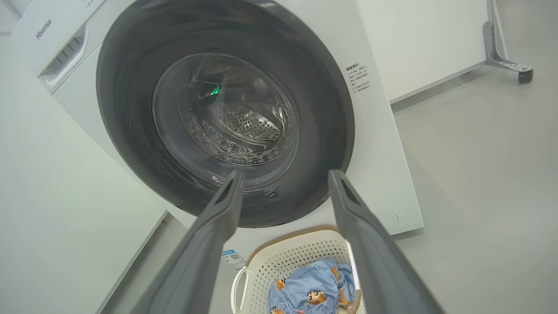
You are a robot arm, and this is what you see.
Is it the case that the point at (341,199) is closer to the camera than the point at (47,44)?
yes
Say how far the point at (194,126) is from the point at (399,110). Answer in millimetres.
943 mm
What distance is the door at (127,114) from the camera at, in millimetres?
395 mm
